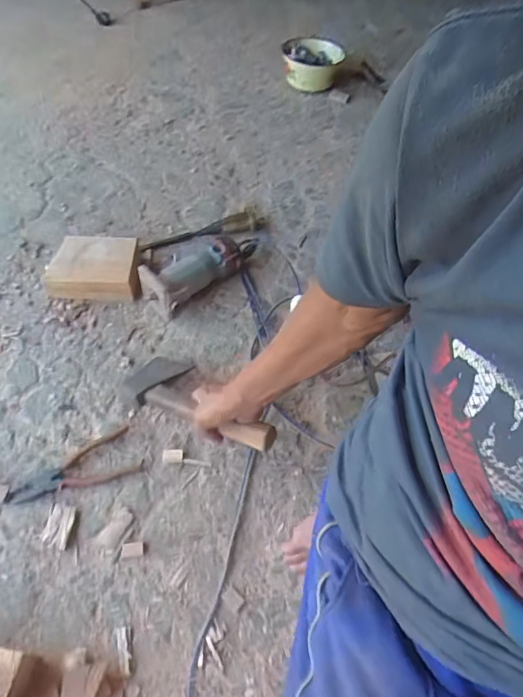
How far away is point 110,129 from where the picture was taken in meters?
1.285

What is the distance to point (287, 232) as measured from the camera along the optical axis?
1.099m

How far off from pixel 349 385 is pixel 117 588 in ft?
1.612

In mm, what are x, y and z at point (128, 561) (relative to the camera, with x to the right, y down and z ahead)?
(-193, 310, 699)

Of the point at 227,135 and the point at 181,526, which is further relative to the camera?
the point at 227,135

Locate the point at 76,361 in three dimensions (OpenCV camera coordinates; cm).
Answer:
(-33.9, 2.3, 88.2)

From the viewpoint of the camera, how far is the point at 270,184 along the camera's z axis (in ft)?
3.957

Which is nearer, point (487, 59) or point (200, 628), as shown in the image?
point (487, 59)

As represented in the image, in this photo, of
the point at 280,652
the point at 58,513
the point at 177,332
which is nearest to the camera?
the point at 280,652

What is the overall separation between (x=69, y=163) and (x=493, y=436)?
1.185m

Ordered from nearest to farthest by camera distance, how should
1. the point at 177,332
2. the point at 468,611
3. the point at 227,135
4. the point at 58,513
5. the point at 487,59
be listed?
the point at 487,59
the point at 468,611
the point at 58,513
the point at 177,332
the point at 227,135

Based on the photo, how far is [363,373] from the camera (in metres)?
0.863

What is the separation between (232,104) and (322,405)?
96.7 cm

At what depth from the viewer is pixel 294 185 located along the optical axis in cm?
119.8

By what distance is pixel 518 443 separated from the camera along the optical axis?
9.75 inches

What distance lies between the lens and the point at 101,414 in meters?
0.834

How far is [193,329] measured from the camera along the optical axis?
92.7 cm

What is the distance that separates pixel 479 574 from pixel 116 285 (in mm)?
779

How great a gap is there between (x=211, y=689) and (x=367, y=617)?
0.337 metres

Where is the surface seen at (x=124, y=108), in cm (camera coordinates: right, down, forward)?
(-38.5, -67.8, 135.4)

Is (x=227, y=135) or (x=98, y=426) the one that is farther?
(x=227, y=135)

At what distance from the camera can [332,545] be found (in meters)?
0.448

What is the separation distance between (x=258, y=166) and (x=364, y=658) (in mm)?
1113
